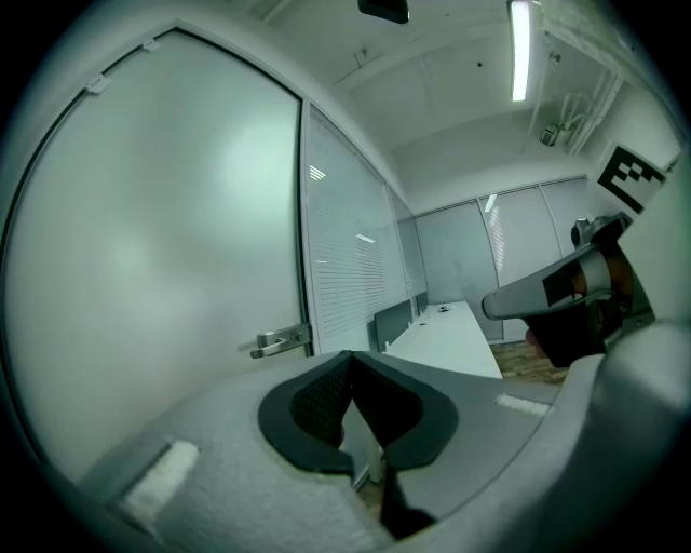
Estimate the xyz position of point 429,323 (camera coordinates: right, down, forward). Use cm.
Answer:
(74.4, 45.2, 135.8)

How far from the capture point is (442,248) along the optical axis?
249.6cm

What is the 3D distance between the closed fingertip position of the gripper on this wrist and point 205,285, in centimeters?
41.3

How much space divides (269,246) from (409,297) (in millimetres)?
1459

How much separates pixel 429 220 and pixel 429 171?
3.299 feet

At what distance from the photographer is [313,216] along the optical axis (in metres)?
0.68

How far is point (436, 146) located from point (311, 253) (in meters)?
3.60

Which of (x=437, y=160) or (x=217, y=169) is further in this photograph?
(x=437, y=160)

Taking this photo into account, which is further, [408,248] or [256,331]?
[408,248]

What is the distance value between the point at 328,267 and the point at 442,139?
3681 millimetres

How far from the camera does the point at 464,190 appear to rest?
2.25 meters

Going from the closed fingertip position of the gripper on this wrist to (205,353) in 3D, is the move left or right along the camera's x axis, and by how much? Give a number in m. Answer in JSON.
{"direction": "left", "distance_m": 0.343}

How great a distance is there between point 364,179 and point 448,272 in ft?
6.79

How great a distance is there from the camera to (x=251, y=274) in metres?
0.43

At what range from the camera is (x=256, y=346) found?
0.40 meters

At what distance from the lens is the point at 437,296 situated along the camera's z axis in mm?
2492

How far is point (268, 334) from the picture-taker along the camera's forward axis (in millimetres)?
426

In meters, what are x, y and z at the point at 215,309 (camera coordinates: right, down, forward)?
(-0.326, 0.088, 0.334)

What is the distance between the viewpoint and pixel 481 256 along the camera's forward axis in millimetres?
2131

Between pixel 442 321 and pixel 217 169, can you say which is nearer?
pixel 217 169

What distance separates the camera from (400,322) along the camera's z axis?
1163mm

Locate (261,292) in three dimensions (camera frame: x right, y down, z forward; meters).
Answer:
(-0.253, 0.054, 0.449)

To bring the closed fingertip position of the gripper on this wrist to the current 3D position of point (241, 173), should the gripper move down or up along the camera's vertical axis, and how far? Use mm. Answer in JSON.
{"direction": "up", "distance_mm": 381}

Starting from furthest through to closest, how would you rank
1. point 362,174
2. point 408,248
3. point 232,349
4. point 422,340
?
point 408,248 → point 362,174 → point 422,340 → point 232,349

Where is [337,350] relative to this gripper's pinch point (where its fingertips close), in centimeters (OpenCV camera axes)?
(-5.1, 27.8, 55.4)

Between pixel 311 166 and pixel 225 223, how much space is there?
53.7cm

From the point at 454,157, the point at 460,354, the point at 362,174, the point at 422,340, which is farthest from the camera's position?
the point at 454,157
